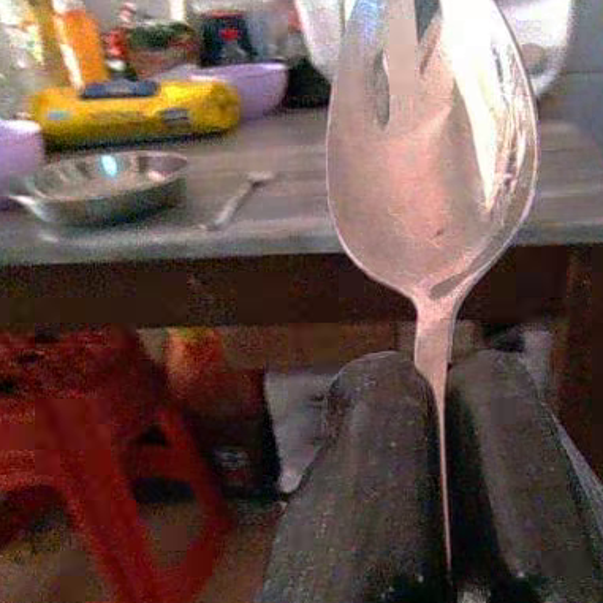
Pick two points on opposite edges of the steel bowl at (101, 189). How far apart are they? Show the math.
Actual span ≈ 13.4 cm
Endpoints: (12, 199), (183, 180)
Apparent span = √((183 - 12)² + (199 - 180)²) = 172 px
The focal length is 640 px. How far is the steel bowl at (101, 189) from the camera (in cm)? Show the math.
Distance from the camera = focal length × actual span / apparent span = 640 × 13.4 / 172 = 49.9 cm
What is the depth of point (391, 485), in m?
0.065
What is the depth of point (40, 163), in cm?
57.6
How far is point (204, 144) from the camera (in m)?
0.758
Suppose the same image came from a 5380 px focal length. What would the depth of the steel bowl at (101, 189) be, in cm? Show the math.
Distance from the camera = focal length × actual span / apparent span = 5380 × 13.4 / 172 = 419.1 cm
